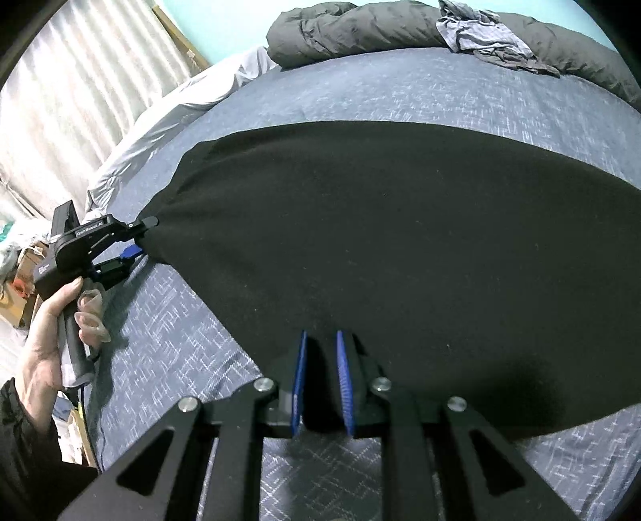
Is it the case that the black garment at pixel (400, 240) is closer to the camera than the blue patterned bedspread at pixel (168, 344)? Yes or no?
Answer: yes
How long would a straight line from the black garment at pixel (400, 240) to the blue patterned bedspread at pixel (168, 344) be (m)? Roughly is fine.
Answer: approximately 0.20 metres
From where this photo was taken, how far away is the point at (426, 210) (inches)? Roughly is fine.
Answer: approximately 6 inches
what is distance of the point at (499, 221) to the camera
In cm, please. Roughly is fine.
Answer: approximately 12 centimetres
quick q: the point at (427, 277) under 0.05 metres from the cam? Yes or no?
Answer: no
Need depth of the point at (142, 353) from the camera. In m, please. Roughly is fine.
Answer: approximately 0.18 metres
